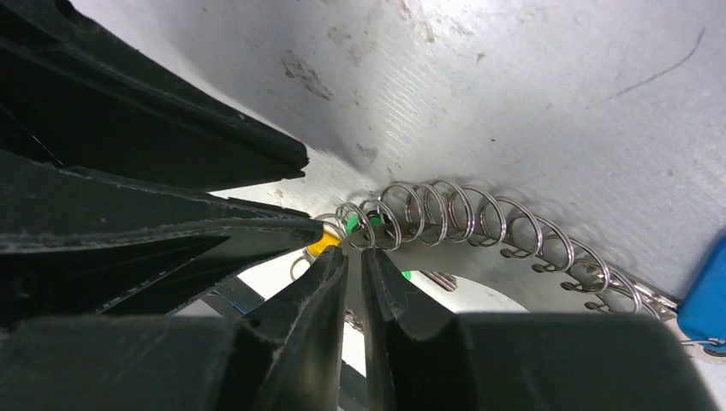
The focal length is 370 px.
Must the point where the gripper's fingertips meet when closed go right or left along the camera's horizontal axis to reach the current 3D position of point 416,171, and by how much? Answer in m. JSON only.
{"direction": "right", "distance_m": 0.023}

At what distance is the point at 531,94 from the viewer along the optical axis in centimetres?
9.6

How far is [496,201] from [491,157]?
0.055 ft

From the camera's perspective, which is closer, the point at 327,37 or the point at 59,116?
the point at 59,116

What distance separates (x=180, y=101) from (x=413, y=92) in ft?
0.221

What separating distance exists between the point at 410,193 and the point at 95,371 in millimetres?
118

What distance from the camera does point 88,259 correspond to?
0.291 feet

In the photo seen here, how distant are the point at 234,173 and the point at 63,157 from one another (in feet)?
0.162

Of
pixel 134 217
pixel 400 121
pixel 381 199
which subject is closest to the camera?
pixel 134 217

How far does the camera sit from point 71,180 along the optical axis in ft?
0.240

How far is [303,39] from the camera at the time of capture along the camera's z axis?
120mm

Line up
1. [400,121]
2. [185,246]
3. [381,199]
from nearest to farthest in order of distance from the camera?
[185,246], [400,121], [381,199]

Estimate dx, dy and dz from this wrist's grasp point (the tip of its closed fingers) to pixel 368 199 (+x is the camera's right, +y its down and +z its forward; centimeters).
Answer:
(0.6, -2.0, 0.6)

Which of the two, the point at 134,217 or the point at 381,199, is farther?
the point at 381,199

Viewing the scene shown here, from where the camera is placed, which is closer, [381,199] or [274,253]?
[274,253]

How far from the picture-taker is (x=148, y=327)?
33 mm

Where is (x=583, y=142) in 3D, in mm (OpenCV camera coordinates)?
(58, -16, 97)

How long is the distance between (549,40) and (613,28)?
0.012 metres

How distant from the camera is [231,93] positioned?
0.157 metres

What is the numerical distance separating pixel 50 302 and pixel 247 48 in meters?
0.099

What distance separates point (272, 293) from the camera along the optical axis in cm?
29.4

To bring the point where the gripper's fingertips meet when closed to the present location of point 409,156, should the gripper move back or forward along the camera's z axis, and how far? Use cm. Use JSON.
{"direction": "back", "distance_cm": 1.9}

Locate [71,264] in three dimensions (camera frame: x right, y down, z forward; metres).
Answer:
(-0.069, 0.014, 0.087)

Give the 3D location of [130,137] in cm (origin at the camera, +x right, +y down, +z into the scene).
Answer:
(-6.5, -1.9, 10.4)

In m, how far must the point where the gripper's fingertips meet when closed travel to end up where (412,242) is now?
0.025

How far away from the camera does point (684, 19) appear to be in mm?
72

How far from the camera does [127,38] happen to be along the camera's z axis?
169 millimetres
